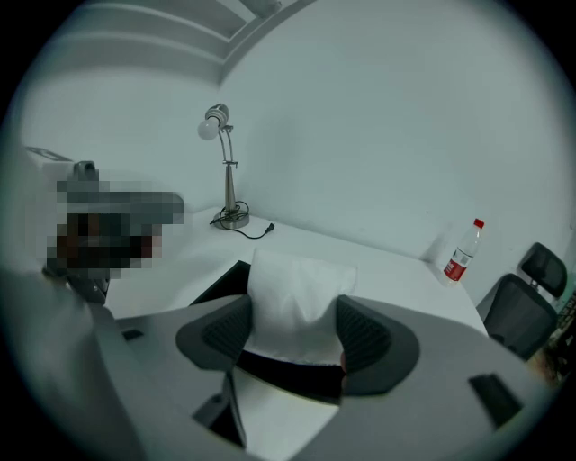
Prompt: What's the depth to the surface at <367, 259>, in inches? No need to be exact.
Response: 16 in

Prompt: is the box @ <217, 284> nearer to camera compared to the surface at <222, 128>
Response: Yes

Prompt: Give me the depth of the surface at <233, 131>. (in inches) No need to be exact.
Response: 22 in

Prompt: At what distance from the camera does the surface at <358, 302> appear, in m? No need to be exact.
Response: 0.08 m

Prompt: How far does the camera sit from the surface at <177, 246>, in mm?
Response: 371 mm

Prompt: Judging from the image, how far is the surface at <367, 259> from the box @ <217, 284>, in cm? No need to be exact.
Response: 42 cm

